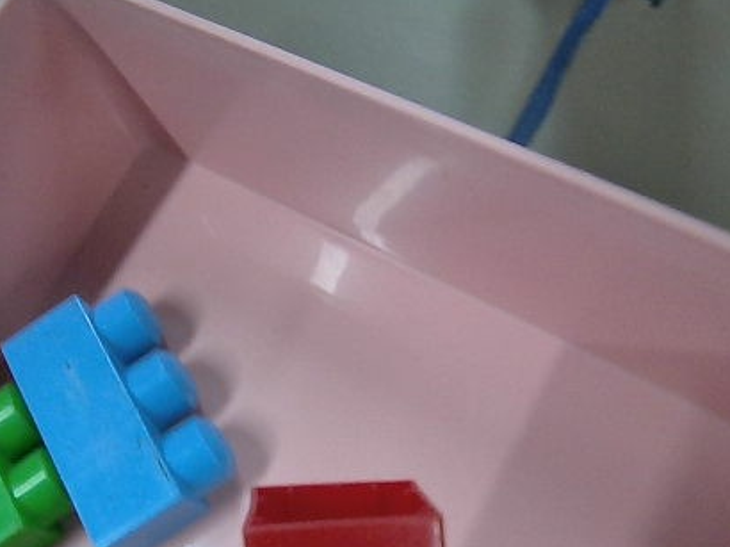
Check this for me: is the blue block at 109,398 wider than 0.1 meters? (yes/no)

No.

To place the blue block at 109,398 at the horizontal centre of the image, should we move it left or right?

right

